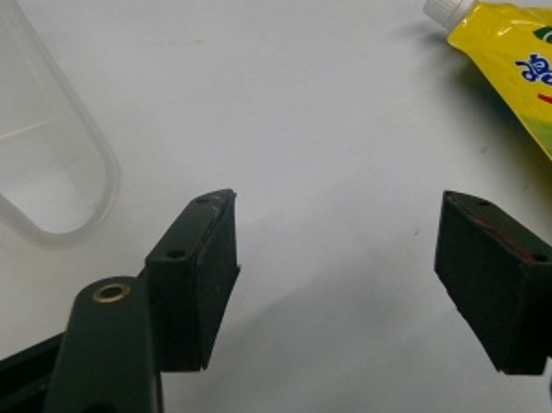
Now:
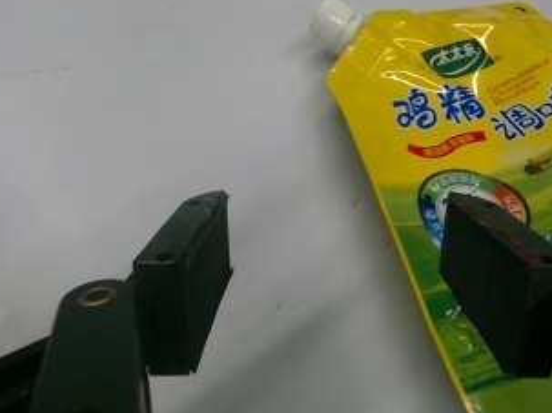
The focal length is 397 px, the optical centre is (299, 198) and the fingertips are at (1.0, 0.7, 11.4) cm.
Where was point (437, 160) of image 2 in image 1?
out of view
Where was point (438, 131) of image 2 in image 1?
out of view
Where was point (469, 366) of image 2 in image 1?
out of view
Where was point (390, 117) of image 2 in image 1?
[515, 72]
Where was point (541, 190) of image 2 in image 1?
out of view
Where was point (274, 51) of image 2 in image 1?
[384, 34]
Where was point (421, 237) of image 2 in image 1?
out of view
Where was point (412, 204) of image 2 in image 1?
out of view
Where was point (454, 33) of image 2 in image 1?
out of view
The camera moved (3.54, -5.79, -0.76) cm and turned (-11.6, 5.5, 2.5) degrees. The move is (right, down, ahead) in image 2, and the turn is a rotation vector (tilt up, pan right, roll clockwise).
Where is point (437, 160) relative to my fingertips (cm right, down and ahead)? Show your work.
Match in image 1: out of view, so can't triangulate
Depth by eye ≈ 16.7 cm
Right of the camera = (x - centre x) · depth / focal length = (437 - 299) · 16.7 / 397 = 5.8 cm
Down from the camera = (y - centre y) · depth / focal length = (160 - 198) · 16.7 / 397 = -1.6 cm
From the fingertips = (right, down, depth) - fingertips = (5.8, -1.6, 16.7) - (1.0, 0.7, 11.4) = (4.8, -2.3, 5.3) cm
Would the fingertips close on that exact spot? no
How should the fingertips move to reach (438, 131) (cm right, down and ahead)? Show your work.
Match in image 1: out of view, so can't triangulate
Depth by eye ≈ 17.5 cm
Right of the camera = (x - centre x) · depth / focal length = (438 - 299) · 17.5 / 397 = 6.1 cm
Down from the camera = (y - centre y) · depth / focal length = (131 - 198) · 17.5 / 397 = -3.0 cm
From the fingertips = (right, down, depth) - fingertips = (6.1, -3.0, 17.5) - (1.0, 0.7, 11.4) = (5.1, -3.7, 6.1) cm
Would the fingertips close on that exact spot? no
